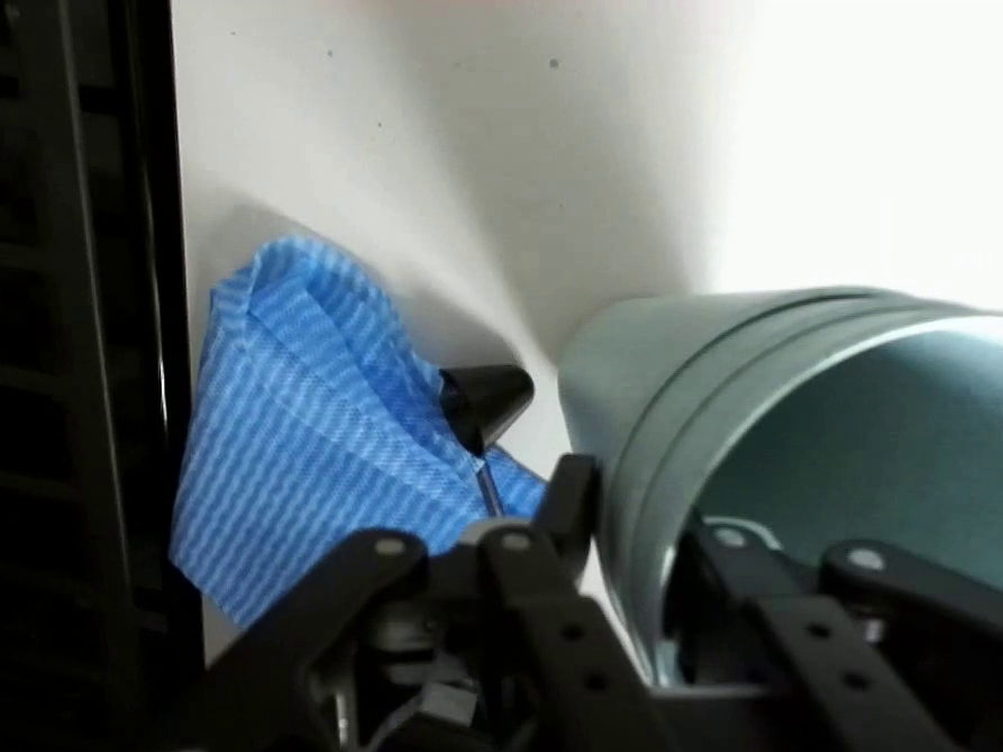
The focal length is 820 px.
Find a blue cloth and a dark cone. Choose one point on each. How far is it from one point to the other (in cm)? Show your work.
Blue cloth: at (327, 456), depth: about 32.0 cm
Dark cone: at (486, 395), depth: about 29.0 cm
Offset across the image: about 6.5 cm
Depth offset = 32.0 - 29.0 = 3.0 cm
Distance = sqrt(offset across the image^2 + depth offset^2) = sqrt(6.5^2 + 3.0^2) = 7.2 cm
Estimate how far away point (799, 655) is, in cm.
9.2
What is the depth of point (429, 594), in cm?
11.3
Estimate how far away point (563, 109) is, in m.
0.267
